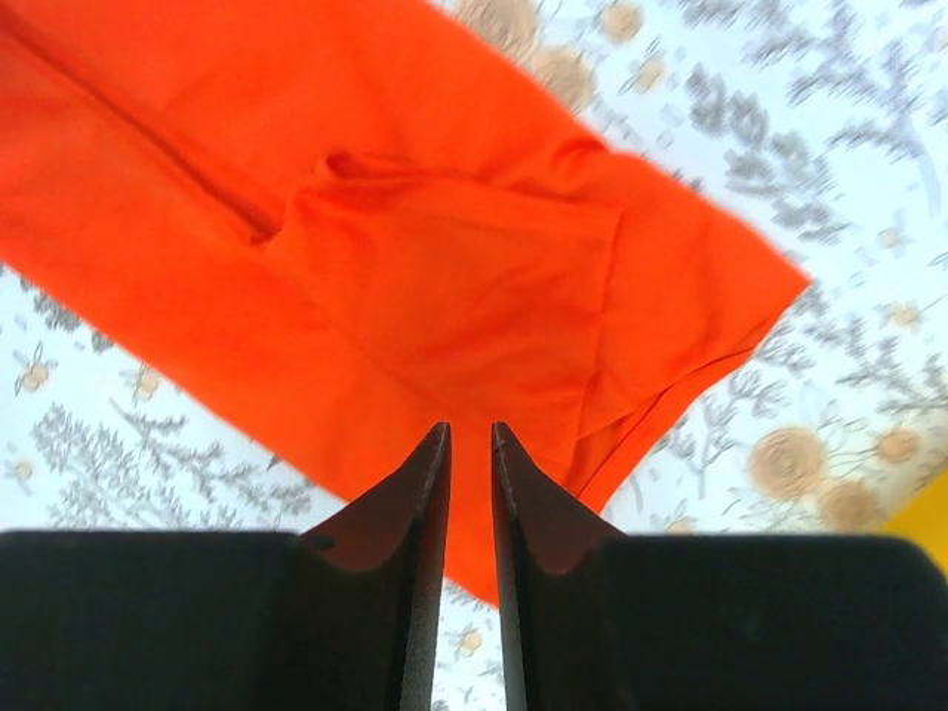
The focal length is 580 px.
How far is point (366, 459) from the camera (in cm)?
30.1
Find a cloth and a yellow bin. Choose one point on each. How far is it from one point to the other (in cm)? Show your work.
Cloth: at (347, 267), depth ≈ 27.7 cm
Yellow bin: at (920, 522), depth ≈ 28.2 cm
Offset in the image plane ≈ 30.6 cm
Depth offset = 28.2 − 27.7 = 0.5 cm
Distance = √(offset in the image plane² + depth offset²) = √(30.6² + 0.5²) = 30.6 cm
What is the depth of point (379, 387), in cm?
29.5
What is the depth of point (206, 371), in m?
0.296
